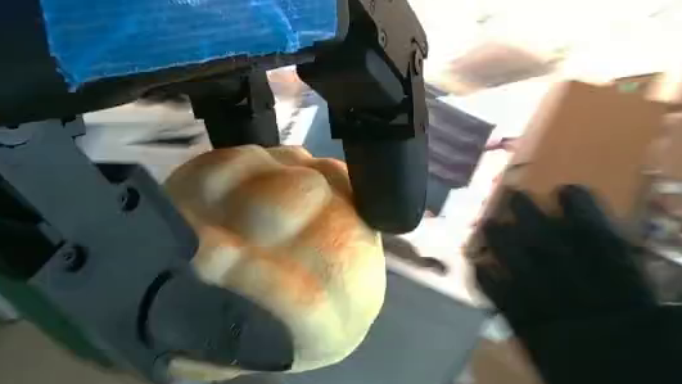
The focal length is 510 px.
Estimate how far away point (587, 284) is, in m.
0.283
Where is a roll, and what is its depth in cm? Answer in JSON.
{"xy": [272, 258], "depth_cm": 11.0}
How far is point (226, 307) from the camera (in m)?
0.089
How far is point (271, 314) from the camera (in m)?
0.101
